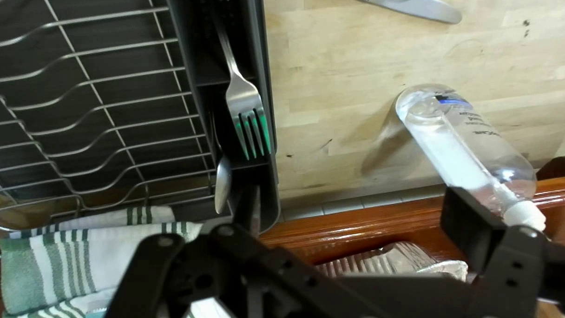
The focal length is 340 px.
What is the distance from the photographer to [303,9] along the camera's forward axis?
1.270ft

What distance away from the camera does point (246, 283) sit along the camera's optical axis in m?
0.097

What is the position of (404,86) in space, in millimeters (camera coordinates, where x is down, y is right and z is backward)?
(-103, 172, -482)

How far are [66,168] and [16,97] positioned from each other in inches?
3.95

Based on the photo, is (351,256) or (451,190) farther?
(351,256)

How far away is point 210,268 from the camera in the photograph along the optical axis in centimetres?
11.2

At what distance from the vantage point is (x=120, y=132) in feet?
1.330

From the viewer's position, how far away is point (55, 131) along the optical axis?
38.7 cm

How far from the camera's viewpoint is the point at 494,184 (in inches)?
14.76

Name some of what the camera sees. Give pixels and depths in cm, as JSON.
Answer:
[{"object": "fork", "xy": [246, 99], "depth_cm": 27.2}, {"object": "spoon", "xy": [223, 185], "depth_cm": 33.1}]

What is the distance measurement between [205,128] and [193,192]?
0.683 feet

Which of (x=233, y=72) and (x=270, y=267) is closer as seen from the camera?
(x=270, y=267)

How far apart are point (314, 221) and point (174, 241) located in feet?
1.167

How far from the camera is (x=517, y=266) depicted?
0.292ft

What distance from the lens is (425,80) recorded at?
48.1 centimetres

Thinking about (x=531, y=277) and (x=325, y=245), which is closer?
(x=531, y=277)

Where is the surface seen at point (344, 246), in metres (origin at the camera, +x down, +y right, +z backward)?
(0.116, 0.082, -0.448)

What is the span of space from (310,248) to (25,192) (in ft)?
1.215
